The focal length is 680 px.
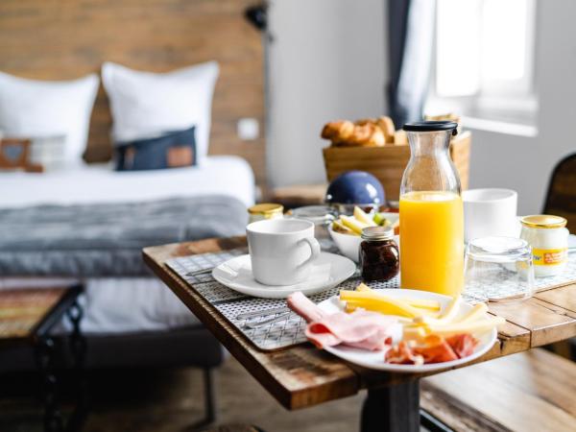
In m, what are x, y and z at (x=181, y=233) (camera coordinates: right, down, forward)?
(-0.34, 0.06, 2.18)

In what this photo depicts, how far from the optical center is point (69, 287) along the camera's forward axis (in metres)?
2.11

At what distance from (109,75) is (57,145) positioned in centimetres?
57

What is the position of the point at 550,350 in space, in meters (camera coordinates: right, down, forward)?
(0.63, 0.33, 1.64)

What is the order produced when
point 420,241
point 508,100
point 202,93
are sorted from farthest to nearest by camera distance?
point 202,93 → point 508,100 → point 420,241

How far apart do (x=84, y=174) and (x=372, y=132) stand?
225 cm

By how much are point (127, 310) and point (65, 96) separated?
6.31ft

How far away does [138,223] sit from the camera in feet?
7.60

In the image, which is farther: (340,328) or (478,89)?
(478,89)

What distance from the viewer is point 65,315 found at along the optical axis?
84.0 inches

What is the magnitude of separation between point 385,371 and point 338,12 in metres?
3.44

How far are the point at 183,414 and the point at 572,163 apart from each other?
1458 mm

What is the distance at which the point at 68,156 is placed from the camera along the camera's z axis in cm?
359

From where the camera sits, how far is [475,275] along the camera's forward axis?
1000 mm

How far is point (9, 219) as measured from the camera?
2502mm

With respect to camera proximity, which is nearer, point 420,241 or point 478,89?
point 420,241

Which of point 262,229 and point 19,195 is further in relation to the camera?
point 19,195

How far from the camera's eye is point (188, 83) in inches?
145

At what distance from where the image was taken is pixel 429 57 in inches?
120

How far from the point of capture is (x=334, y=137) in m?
1.55

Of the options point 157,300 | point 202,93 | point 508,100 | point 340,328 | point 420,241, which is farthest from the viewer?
point 202,93

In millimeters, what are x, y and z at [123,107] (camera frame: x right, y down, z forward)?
(-882, -584, 3650)

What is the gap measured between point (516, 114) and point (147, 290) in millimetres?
1714
